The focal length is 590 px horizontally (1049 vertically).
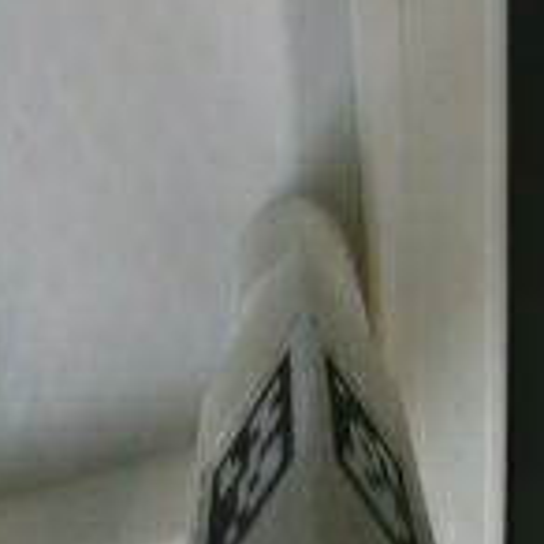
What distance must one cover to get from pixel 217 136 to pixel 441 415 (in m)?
0.065

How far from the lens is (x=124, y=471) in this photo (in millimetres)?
160

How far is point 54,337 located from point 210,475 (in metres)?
0.067

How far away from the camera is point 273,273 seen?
11.0 cm

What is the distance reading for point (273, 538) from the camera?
77mm

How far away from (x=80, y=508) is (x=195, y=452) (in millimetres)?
31

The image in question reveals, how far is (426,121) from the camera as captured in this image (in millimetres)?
119

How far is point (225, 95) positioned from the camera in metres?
0.143

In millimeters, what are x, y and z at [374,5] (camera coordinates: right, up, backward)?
(20, 29, -114)

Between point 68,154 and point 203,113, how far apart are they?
1.30 inches

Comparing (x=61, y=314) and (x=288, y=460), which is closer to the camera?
(x=288, y=460)

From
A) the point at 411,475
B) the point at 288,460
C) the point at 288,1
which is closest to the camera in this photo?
the point at 288,460

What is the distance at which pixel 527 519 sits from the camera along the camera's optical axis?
0.173 meters

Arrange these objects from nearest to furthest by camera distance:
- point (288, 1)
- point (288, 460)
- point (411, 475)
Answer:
point (288, 460) < point (411, 475) < point (288, 1)

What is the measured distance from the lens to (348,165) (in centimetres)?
14.7

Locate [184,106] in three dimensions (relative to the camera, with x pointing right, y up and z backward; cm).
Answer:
(-2.1, 2.2, -14.3)

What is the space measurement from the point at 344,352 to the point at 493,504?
55 millimetres

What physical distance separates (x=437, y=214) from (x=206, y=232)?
0.058 m

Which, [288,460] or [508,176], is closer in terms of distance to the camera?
[288,460]

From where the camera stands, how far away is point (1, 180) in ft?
0.478

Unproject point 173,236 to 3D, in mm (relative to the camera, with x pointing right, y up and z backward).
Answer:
(-25, 5, -150)

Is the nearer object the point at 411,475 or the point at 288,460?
the point at 288,460

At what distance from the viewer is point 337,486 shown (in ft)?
0.255
